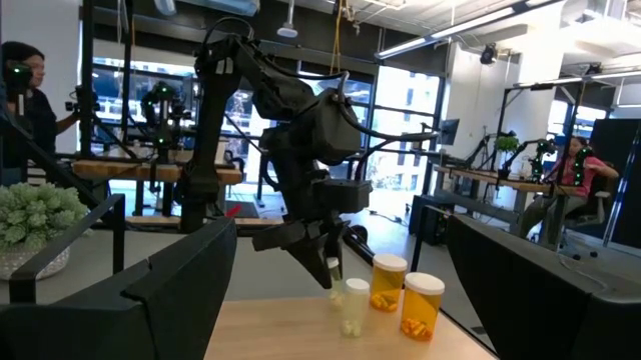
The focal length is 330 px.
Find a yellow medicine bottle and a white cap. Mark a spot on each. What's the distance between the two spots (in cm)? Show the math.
Yellow medicine bottle: at (391, 264), depth ~ 43.3 cm
White cap: at (426, 284), depth ~ 39.1 cm
Gap in the image plane ~ 3.6 cm
Depth gap = 43.3 - 39.1 = 4.2 cm
Total distance = sqrt(gap in the image plane**2 + depth gap**2) = sqrt(3.6**2 + 4.2**2) = 5.5 cm
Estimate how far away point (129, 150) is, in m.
1.59
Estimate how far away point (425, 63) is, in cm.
451.0
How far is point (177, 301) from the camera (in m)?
0.07
